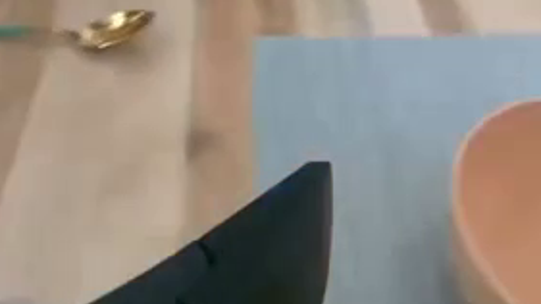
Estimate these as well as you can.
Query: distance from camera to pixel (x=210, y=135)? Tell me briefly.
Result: Relative to the camera, pixel (x=210, y=135) sits at a depth of 382 mm.
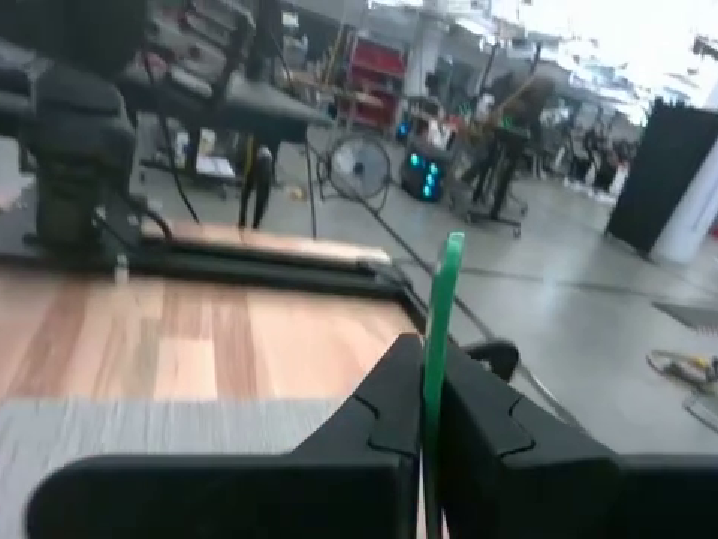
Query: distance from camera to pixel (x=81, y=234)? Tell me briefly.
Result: Relative to the camera, pixel (x=81, y=234) sits at a depth of 466 mm.
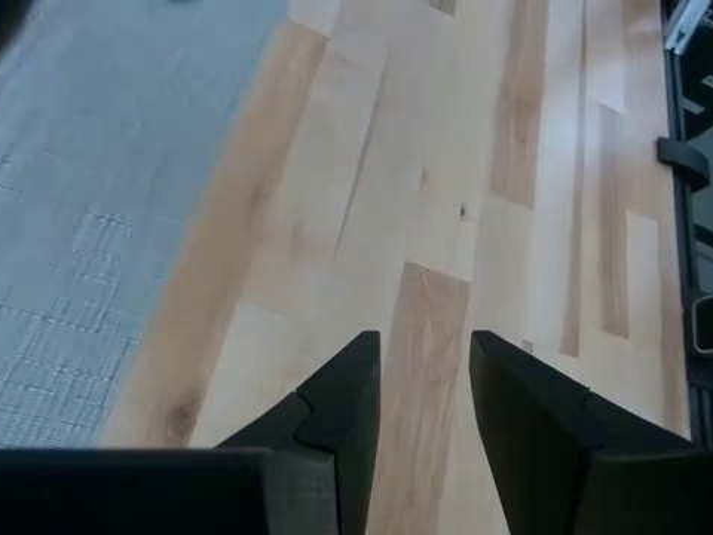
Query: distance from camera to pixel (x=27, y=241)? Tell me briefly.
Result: Relative to the camera, pixel (x=27, y=241) sits at a depth of 237 mm.
